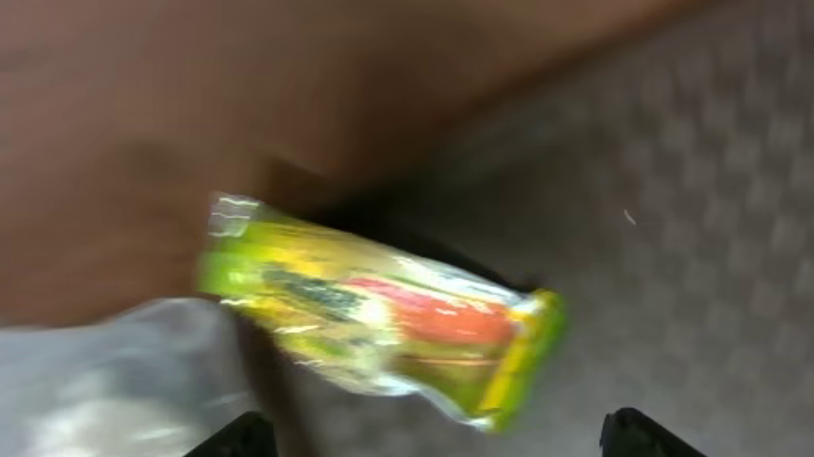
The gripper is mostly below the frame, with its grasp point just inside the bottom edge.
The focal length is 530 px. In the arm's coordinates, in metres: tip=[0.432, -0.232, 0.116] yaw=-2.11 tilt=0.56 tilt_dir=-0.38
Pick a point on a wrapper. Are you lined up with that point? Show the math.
Wrapper: pixel (392, 321)
Where the gripper would land: (460, 365)
Gap right in the image: about -0.026 m
Gap up in the image: about 0.017 m
Image right, in the arm's axes = (cos(yaw), sin(yaw)) = (cos(-2.11), sin(-2.11)) = (-0.513, -0.858)
Image up, in the arm's axes = (-sin(yaw), cos(yaw)) = (0.858, -0.513)
Move = gap right * image right + gap up * image up = -0.026 * (-0.513, -0.858) + 0.017 * (0.858, -0.513) = (0.028, 0.014) m
Target = tip + move = (0.432, -0.232) + (0.028, 0.014) = (0.460, -0.218) m
Length of the move = sqrt(0.028^2 + 0.014^2) = 0.031 m
Lined up (within 0.02 m)? 0.031 >= 0.02, so no
